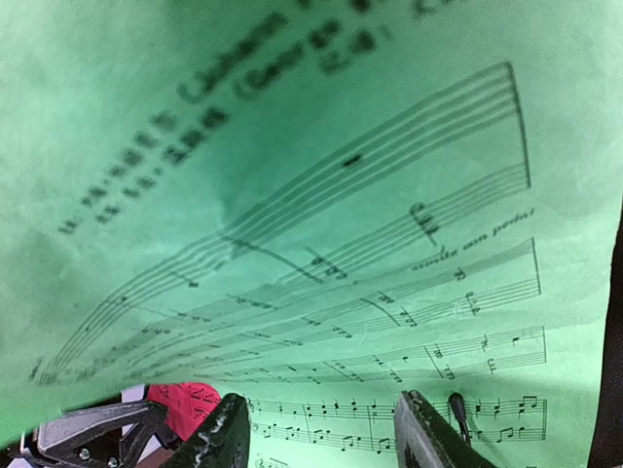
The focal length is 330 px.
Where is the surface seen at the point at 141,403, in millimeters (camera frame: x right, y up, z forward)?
(-89, -88, 138)

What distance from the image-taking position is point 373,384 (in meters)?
0.131

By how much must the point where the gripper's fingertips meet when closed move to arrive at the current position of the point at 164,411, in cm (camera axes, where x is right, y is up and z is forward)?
(-8.1, -4.1, 5.3)

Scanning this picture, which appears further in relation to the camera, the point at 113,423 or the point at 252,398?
the point at 252,398

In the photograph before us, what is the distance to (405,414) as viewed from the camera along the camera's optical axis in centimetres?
8.3

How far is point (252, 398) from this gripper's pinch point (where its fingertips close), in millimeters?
95

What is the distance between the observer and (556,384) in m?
0.089

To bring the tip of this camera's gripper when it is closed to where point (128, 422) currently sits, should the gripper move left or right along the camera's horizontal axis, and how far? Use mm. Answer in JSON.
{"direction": "left", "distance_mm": 100}

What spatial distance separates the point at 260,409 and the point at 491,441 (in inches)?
4.79

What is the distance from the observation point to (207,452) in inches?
2.38

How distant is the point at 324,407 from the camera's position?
5.69 inches

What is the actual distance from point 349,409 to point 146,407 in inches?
4.03

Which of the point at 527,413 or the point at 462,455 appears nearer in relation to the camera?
the point at 462,455

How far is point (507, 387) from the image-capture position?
0.331 feet

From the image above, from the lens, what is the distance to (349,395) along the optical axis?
5.41 inches

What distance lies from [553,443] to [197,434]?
131mm

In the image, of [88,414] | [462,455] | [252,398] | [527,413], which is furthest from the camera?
[252,398]

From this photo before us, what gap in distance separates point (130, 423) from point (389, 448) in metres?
0.131

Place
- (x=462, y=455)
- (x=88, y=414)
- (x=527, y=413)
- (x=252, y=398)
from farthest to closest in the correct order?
(x=252, y=398) → (x=88, y=414) → (x=527, y=413) → (x=462, y=455)

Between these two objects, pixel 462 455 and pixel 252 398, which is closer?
pixel 462 455

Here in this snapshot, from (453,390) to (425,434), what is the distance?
5.8 centimetres

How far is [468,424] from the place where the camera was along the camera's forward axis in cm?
11.0

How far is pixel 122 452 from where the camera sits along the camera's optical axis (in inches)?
5.73

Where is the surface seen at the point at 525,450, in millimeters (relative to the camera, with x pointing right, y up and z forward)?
(87, -91, 97)

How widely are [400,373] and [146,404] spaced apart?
0.126m

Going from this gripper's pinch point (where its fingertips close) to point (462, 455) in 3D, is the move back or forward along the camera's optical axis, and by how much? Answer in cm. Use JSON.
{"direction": "back", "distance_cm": 3.8}

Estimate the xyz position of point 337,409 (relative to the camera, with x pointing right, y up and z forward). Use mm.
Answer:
(10, -83, 141)
